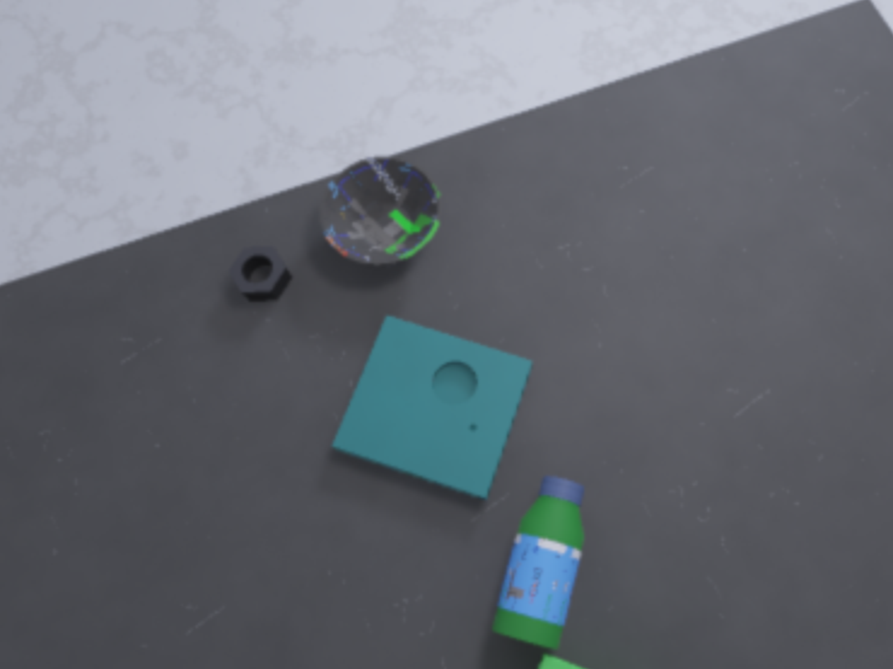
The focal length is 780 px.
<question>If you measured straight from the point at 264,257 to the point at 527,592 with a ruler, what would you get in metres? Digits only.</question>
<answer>0.326</answer>
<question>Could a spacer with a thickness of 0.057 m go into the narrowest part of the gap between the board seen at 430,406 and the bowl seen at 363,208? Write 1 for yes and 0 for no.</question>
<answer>0</answer>
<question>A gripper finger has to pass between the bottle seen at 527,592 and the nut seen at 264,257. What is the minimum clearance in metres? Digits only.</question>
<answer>0.253</answer>
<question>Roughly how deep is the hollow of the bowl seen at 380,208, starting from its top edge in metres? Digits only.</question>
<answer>0.028</answer>
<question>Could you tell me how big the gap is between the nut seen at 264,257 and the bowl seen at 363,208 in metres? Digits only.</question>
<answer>0.040</answer>
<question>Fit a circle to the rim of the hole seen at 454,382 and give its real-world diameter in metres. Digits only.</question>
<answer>0.034</answer>
